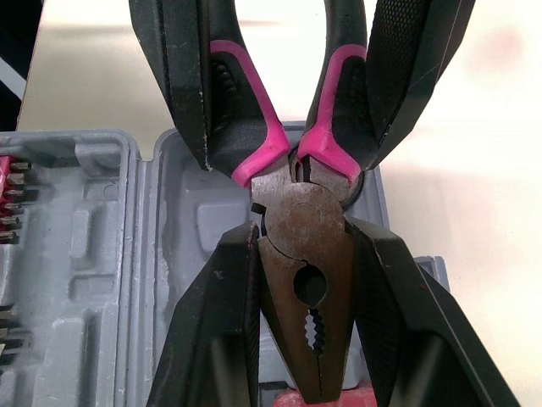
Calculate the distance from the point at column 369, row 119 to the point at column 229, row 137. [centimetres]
approx. 3.9 centimetres
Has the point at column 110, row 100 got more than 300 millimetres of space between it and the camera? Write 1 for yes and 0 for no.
0
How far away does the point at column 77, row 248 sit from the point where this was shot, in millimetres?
approx. 168 millimetres
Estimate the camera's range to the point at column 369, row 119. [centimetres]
approx. 9.2 centimetres
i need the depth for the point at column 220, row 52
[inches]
approx. 3.6 inches
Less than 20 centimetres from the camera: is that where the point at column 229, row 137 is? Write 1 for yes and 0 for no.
1
